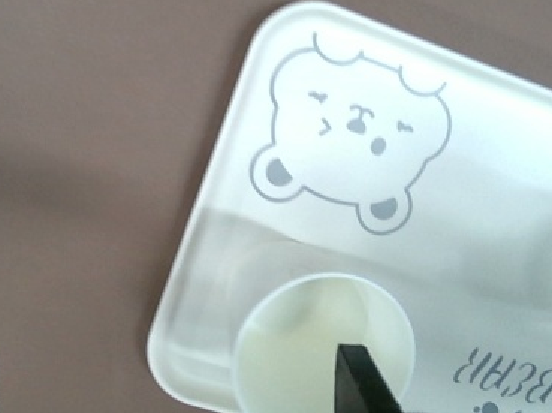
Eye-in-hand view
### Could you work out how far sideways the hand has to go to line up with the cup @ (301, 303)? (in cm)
right: 6.4

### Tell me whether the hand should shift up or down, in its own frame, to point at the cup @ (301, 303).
down

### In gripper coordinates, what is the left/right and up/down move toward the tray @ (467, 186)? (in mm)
right: 157, up: 32

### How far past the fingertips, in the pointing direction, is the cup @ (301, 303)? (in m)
0.144

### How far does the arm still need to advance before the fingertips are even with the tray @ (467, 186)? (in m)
0.157

